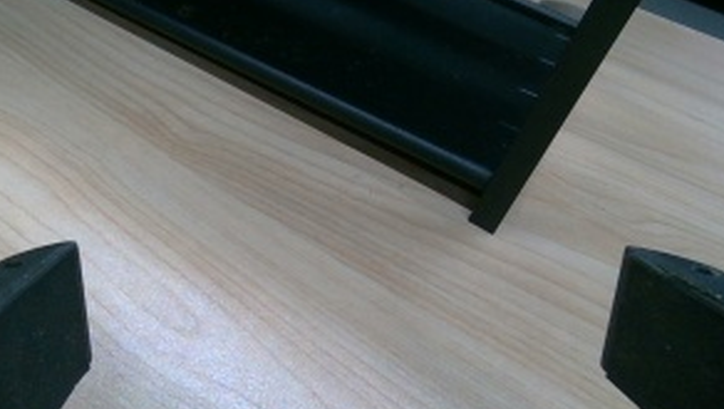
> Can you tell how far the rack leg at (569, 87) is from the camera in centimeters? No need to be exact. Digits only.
22
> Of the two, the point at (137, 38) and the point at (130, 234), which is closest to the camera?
point at (130, 234)
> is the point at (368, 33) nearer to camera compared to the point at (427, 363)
no
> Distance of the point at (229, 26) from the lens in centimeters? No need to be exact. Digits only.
30
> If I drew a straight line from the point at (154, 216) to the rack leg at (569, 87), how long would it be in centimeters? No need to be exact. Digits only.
17
